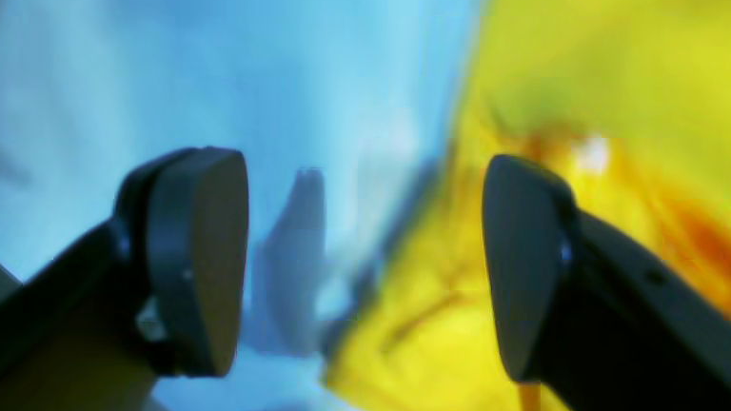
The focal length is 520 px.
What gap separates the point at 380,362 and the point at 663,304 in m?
0.183

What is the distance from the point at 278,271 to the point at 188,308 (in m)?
0.165

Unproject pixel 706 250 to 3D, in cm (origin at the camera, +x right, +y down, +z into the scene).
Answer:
(12.5, 1.7, 19.1)

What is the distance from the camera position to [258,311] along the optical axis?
0.257m

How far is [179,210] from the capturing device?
0.277 feet

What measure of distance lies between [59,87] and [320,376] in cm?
20.4

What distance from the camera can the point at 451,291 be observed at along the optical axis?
0.223m

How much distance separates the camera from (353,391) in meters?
0.244

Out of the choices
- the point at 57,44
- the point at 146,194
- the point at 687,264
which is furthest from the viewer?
the point at 57,44

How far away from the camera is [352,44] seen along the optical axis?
0.225 meters

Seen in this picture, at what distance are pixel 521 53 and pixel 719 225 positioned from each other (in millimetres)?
95

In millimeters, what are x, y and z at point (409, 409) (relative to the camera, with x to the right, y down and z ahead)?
(20, 94, 236)

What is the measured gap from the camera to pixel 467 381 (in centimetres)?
22.6

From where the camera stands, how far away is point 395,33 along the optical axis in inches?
8.64

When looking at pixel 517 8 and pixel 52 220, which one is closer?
pixel 517 8

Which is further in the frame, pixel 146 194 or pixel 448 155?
pixel 448 155

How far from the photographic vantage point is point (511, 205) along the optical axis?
106 millimetres

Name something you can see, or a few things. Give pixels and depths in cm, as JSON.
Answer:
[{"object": "t-shirt", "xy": [701, 85], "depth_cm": 18.6}]
